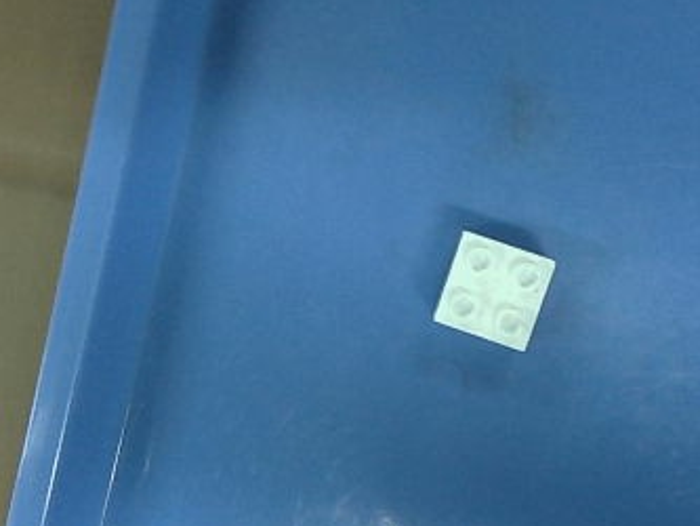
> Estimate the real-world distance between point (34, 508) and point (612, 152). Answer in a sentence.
I'd say 23.0cm.
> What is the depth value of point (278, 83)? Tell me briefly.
34.1cm.
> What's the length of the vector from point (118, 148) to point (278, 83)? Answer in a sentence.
The distance is about 6.2cm.
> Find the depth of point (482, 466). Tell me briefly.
Around 34.7cm.
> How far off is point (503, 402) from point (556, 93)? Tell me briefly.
About 10.9cm.
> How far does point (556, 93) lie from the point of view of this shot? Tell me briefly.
33.4cm.
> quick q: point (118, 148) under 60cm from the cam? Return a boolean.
True
